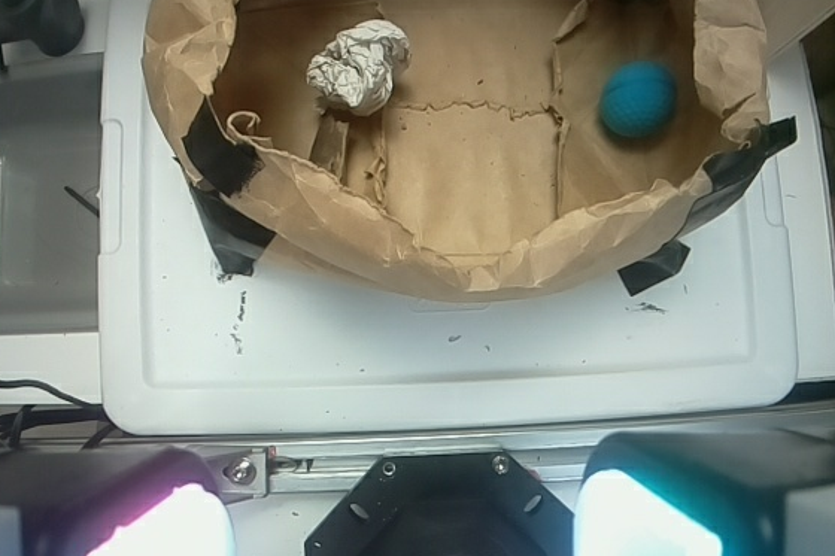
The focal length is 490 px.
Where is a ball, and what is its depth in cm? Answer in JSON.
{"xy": [638, 99], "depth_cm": 26.3}
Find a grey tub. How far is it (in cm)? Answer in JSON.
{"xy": [5, 196], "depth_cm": 32.6}
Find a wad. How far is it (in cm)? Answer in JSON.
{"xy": [360, 64], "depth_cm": 24.7}
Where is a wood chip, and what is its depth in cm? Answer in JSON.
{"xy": [330, 137], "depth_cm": 27.5}
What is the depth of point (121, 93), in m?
0.300
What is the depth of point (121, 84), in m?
0.301
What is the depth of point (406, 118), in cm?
29.4
